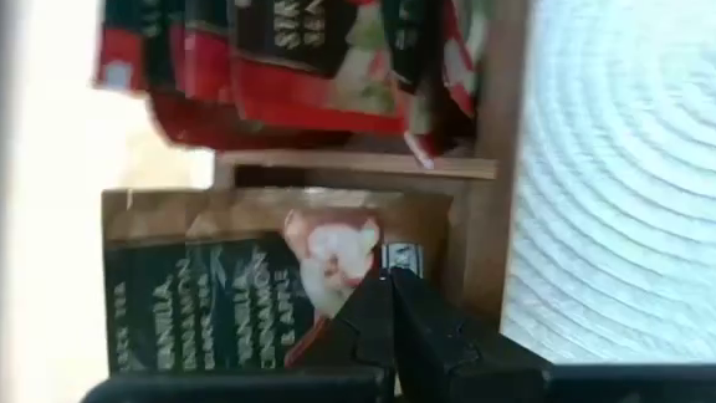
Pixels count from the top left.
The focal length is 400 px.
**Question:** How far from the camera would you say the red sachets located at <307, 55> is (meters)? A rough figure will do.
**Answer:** 0.09 meters

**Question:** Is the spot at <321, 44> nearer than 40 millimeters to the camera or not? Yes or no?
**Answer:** no

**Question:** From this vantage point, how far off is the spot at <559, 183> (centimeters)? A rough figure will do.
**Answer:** 12 centimeters

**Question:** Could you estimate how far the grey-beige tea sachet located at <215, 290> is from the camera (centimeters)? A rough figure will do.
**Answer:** 10 centimeters

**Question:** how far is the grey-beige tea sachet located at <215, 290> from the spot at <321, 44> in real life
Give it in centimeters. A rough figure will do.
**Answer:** 6 centimeters

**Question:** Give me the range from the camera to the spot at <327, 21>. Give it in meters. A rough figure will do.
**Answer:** 0.09 meters

